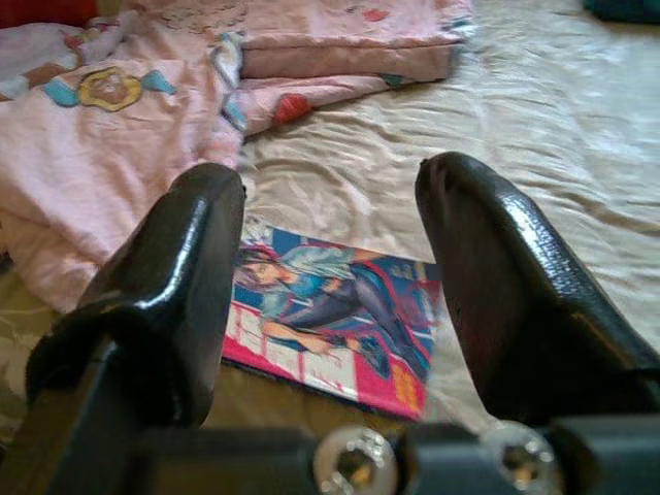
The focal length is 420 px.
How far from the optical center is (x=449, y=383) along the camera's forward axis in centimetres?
32.6

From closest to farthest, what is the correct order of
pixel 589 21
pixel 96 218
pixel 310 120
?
pixel 96 218, pixel 310 120, pixel 589 21

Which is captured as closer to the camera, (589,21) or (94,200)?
(94,200)

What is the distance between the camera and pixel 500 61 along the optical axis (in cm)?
72.0

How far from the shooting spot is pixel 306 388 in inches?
12.15

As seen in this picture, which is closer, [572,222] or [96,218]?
[96,218]

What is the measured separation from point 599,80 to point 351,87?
1.452 ft

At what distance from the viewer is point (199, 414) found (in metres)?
0.07

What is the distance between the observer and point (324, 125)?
1.812 ft

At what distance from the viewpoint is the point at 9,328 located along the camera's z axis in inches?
13.37

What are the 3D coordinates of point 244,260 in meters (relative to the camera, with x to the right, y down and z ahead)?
(-0.076, 0.015, 0.378)

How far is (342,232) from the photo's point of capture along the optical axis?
428 mm

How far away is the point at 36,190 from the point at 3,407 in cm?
19.2

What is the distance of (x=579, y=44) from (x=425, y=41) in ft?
1.25

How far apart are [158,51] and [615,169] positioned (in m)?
0.67

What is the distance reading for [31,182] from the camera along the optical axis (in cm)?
35.3

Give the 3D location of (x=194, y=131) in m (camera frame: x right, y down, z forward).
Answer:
(-0.142, -0.119, 0.439)

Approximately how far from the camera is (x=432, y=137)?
552 millimetres

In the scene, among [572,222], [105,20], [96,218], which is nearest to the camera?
[96,218]

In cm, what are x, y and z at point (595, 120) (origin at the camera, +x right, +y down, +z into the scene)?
(40.0, -18.4, 60.9)

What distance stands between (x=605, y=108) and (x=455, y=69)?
23.7 cm

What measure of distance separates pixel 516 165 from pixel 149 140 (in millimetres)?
438

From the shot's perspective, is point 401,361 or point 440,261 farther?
point 401,361
